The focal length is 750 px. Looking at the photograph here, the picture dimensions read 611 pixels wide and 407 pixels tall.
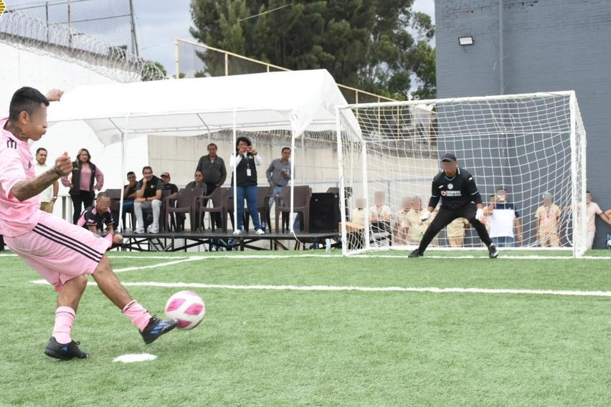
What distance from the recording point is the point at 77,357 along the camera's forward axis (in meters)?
4.71

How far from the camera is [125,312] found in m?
4.76

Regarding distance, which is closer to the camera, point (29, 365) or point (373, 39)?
point (29, 365)

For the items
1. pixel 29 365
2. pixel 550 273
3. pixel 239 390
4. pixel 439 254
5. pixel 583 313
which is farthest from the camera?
pixel 439 254

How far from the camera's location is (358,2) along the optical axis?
3733 cm

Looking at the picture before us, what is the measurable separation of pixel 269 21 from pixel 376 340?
31.8 m

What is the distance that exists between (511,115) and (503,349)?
12096mm

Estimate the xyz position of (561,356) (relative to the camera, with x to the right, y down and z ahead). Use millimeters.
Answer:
(1517, 906, 4440)

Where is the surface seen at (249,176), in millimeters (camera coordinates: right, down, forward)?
(-1037, -502, 13909)

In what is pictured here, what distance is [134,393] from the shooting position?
152 inches

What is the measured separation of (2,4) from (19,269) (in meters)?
9.11

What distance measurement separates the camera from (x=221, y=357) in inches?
182

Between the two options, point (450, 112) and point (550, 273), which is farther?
point (450, 112)

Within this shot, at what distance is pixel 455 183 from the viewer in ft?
35.2

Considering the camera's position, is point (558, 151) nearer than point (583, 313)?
No

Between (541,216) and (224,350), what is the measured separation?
35.6ft

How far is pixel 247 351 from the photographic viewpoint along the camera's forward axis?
15.7ft

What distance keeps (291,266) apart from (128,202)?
23.5 feet

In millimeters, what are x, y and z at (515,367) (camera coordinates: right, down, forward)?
(1174, 918, 4181)

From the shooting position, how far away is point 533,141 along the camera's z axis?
15.7 meters

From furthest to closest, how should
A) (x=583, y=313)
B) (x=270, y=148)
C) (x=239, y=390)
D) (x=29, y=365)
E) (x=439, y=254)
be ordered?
(x=270, y=148) > (x=439, y=254) > (x=583, y=313) > (x=29, y=365) > (x=239, y=390)

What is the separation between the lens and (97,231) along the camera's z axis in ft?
39.4

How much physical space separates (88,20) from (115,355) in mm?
16375
